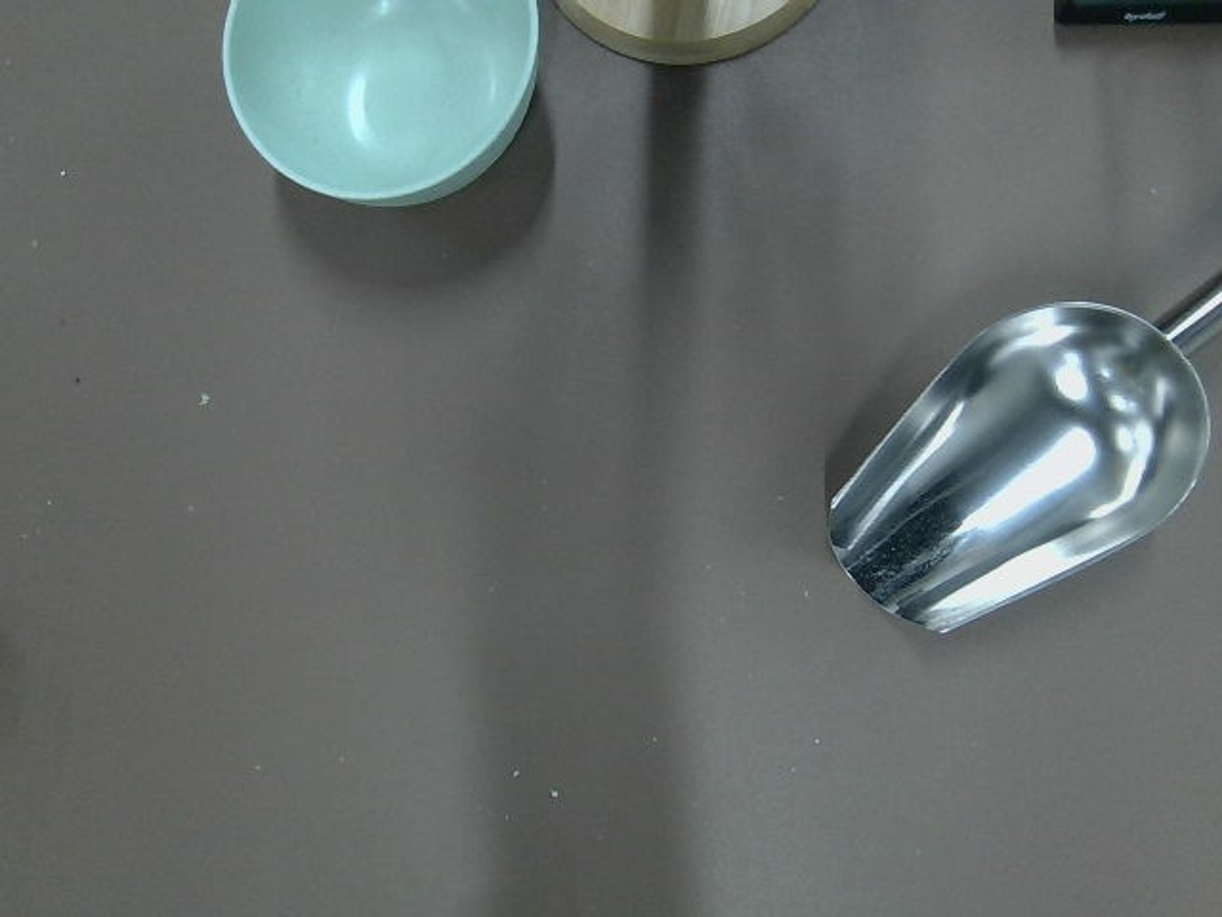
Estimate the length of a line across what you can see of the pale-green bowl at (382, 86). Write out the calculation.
Physical size ~ 12.5 cm
Edges: (230, 103), (529, 103)
Size in the image = 529 - 230 = 299 px
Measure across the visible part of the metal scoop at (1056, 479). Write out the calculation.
Physical size ~ 9.9 cm
Edges: (983, 331), (1097, 560)
Size in the image = sqrt((1097 - 983)**2 + (560 - 331)**2) = 256 px
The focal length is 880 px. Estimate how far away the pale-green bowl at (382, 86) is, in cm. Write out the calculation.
Distance = focal length * physical size / size in the image = 880 * 12.5 / 299 = 36.8 cm
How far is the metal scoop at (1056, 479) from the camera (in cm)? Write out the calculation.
Distance = focal length * physical size / size in the image = 880 * 9.9 / 256 = 34.0 cm
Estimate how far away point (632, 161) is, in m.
0.40
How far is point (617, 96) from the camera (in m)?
0.40
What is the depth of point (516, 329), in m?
0.40
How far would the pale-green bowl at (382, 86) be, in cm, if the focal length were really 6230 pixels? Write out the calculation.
Distance = focal length * physical size / size in the image = 6230 * 12.5 / 299 = 260.5 cm
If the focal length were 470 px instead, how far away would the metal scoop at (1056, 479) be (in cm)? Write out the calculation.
Distance = focal length * physical size / size in the image = 470 * 9.9 / 256 = 18.2 cm
